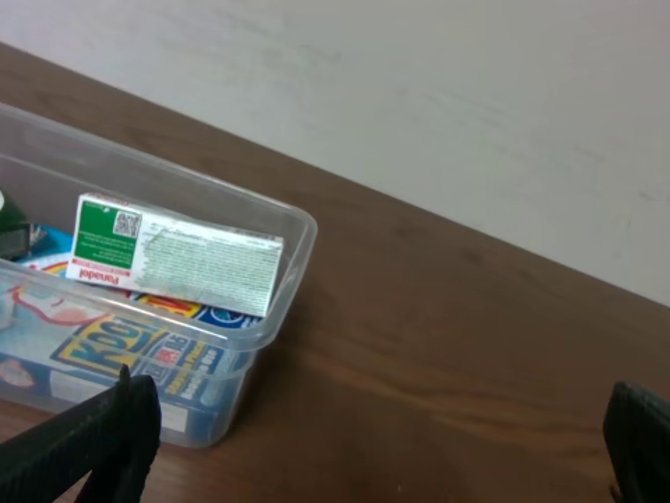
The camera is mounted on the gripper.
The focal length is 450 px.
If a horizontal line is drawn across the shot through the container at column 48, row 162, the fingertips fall below it.
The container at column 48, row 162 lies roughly 297 mm from the fingertips.
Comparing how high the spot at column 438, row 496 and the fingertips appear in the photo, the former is lower.
